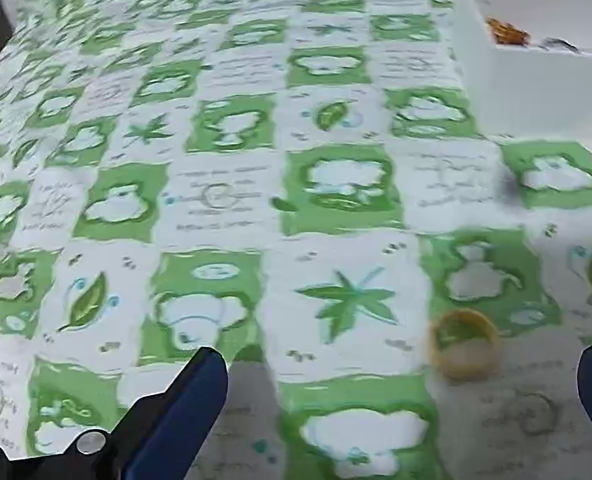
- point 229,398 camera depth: 12.3 cm
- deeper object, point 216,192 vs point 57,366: point 216,192
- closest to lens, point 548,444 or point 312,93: point 548,444
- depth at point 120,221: 17.5 cm
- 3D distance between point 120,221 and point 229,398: 9.2 cm
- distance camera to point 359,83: 21.2 cm
